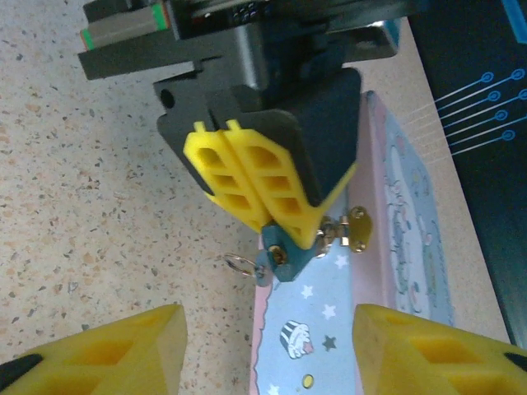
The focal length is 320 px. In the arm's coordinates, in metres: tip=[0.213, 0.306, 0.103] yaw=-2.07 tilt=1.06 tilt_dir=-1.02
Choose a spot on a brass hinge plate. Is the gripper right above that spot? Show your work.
Brass hinge plate: at (356, 228)
Going straight down, the gripper lands at: (142, 326)
Gap right in the picture ≈ 0.067 m
Gap up in the picture ≈ 0.044 m
Picture right, in the arm's axes = (cos(yaw), sin(yaw)) = (cos(-2.07), sin(-2.07)) = (-0.479, -0.878)
Picture up, in the arm's axes = (-sin(yaw), cos(yaw)) = (0.878, -0.479)
Move = gap right × picture right + gap up × picture up = 0.067 × (-0.479, -0.878) + 0.044 × (0.878, -0.479) = (0.007, -0.080) m
Target = tip + move = (0.213, 0.306) + (0.007, -0.080) = (0.220, 0.226) m
Distance to move = √(0.007² + (-0.080)²) = 0.080 m
Lined up (within 0.02 m)? 0.080 ≥ 0.02, so no
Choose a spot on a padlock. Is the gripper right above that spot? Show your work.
Padlock: at (289, 257)
Going straight down, the gripper lands at: (142, 326)
Gap right in the picture ≈ 0.024 m
Gap up in the picture ≈ 0.025 m
Picture right, in the arm's axes = (cos(yaw), sin(yaw)) = (cos(-2.07), sin(-2.07)) = (-0.479, -0.878)
Picture up, in the arm's axes = (-sin(yaw), cos(yaw)) = (0.878, -0.479)
Move = gap right × picture right + gap up × picture up = 0.024 × (-0.479, -0.878) + 0.025 × (0.878, -0.479) = (0.010, -0.033) m
Target = tip + move = (0.213, 0.306) + (0.010, -0.033) = (0.223, 0.273) m
Distance to move = √(0.010² + (-0.033)²) = 0.034 m
Lined up (within 0.02 m)? 0.034 ≥ 0.02, so no
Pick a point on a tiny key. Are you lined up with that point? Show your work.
Tiny key: at (262, 271)
Going straight down, the gripper lands at: (142, 326)
Gap right in the picture ≈ 0.019 m
Gap up in the picture ≈ 0.021 m
Picture right, in the arm's axes = (cos(yaw), sin(yaw)) = (cos(-2.07), sin(-2.07)) = (-0.479, -0.878)
Picture up, in the arm's axes = (-sin(yaw), cos(yaw)) = (0.878, -0.479)
Move = gap right × picture right + gap up × picture up = 0.019 × (-0.479, -0.878) + 0.021 × (0.878, -0.479) = (0.009, -0.027) m
Target = tip + move = (0.213, 0.306) + (0.009, -0.027) = (0.222, 0.279) m
Distance to move = √(0.009² + (-0.027)²) = 0.028 m
Lined up (within 0.02 m)? 0.028 ≥ 0.02, so no
